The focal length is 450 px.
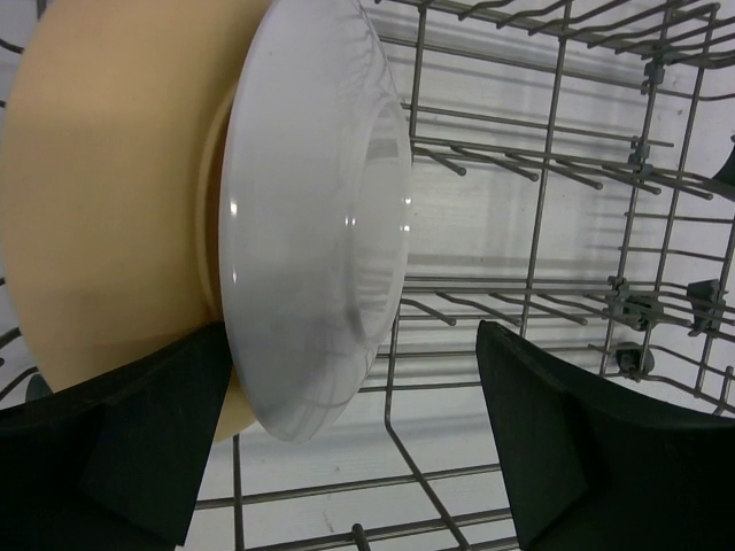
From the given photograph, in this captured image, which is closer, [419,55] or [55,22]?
[55,22]

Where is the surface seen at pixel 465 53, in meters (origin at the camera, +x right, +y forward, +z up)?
(0.066, 0.311, 0.159)

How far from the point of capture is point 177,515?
10.8 cm

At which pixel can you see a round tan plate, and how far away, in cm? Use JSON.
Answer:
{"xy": [110, 195], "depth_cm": 10.8}

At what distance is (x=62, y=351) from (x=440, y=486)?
35.7 centimetres

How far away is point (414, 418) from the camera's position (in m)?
0.38

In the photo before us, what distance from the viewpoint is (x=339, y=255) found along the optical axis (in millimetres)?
144

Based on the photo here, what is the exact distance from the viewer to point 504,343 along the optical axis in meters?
0.12

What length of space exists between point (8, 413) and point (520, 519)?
0.11m

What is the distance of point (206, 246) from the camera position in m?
0.12

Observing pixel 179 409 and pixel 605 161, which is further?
pixel 605 161

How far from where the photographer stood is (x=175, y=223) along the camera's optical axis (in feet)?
0.38

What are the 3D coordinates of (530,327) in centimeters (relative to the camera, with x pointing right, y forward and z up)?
(13.8, 38.9, -4.0)

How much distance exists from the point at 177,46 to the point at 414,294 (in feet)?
0.85

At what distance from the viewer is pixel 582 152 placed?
371 millimetres

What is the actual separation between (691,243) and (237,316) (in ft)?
1.52

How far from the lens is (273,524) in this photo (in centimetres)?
35.8

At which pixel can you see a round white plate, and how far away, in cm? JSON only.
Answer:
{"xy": [315, 218], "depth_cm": 13.4}
